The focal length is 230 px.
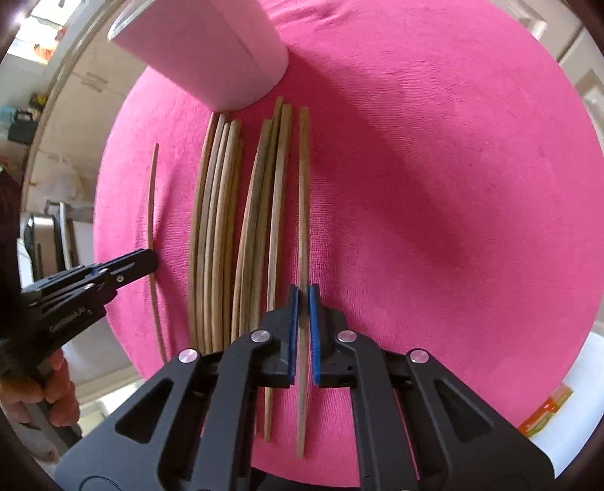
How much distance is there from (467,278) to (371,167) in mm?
81

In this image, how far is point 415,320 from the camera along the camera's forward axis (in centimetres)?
10.9

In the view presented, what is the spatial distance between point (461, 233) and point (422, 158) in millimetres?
46

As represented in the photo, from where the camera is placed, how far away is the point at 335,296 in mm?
123

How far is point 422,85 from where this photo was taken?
110mm

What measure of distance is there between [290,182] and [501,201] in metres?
0.126

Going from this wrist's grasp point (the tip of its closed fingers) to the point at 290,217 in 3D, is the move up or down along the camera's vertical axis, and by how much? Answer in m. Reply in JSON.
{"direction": "up", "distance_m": 0.045}

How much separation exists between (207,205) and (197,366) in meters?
0.104

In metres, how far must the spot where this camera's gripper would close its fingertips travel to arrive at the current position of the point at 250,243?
0.044

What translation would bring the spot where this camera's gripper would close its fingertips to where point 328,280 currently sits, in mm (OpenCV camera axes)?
(12, -11, -5)

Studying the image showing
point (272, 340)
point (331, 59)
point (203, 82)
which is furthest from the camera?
point (331, 59)

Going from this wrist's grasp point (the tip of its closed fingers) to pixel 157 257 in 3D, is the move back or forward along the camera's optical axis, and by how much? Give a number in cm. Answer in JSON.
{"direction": "forward", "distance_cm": 3.0}

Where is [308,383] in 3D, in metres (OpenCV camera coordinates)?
(0.003, 0.094, 0.124)

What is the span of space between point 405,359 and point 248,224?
10.6cm

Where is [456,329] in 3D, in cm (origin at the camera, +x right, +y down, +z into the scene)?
(8.5, 5.4, 10.1)

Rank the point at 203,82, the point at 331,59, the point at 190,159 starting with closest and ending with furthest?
the point at 203,82 → the point at 331,59 → the point at 190,159

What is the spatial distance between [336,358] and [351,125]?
118 mm

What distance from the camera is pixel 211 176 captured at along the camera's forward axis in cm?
14.0

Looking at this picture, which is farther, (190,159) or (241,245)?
(190,159)

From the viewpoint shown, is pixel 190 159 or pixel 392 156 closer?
pixel 392 156

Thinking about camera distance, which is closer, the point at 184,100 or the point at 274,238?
the point at 274,238

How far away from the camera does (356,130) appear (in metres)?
0.122

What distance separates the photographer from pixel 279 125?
5.25 inches

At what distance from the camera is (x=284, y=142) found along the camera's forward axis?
0.130m

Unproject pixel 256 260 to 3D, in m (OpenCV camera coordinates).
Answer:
(-0.027, 0.016, 0.133)

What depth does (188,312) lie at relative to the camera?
0.139 metres

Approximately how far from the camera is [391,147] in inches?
4.56
